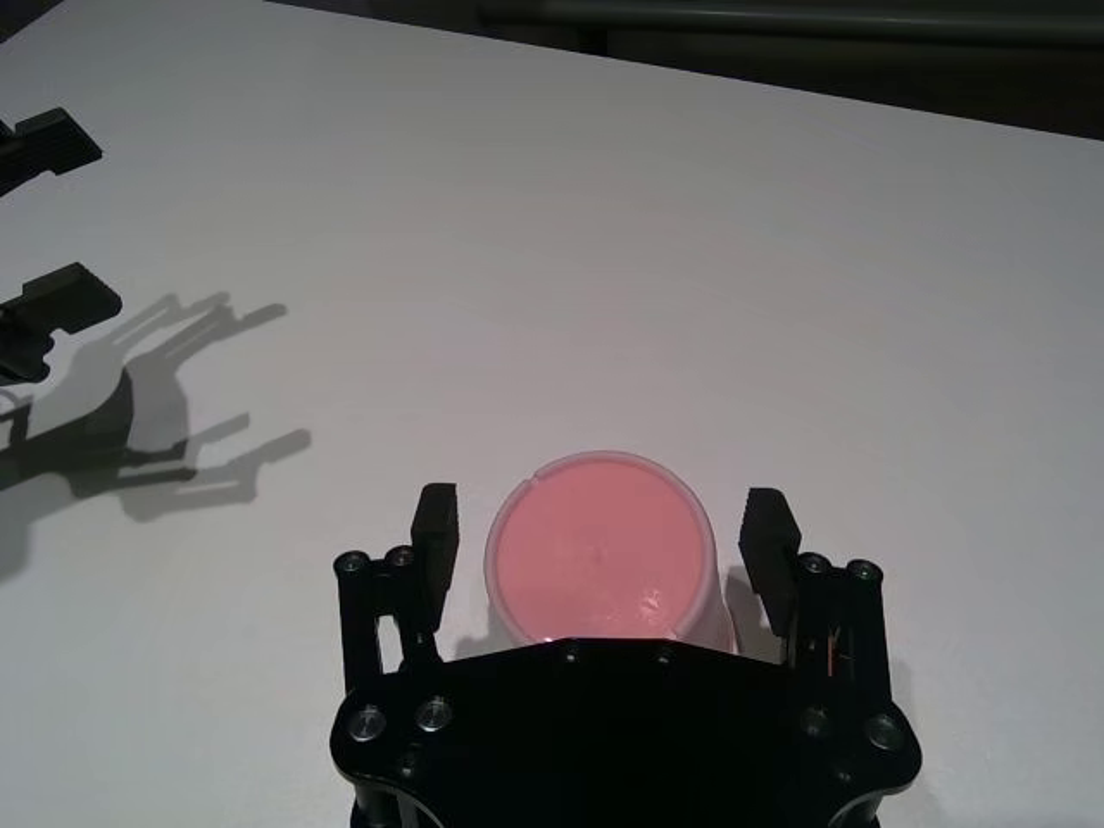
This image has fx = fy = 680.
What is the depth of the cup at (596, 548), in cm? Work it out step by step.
Actual span: about 5.3 cm
Edges: (487, 544), (716, 553)
Apparent span = sqrt((716 - 487)^2 + (553 - 544)^2) = 229 px
Distance from the camera = focal length * actual span / apparent span = 680 * 5.3 / 229 = 15.7 cm
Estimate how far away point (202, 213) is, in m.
0.383
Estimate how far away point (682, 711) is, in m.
0.105
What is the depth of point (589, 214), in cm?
33.3
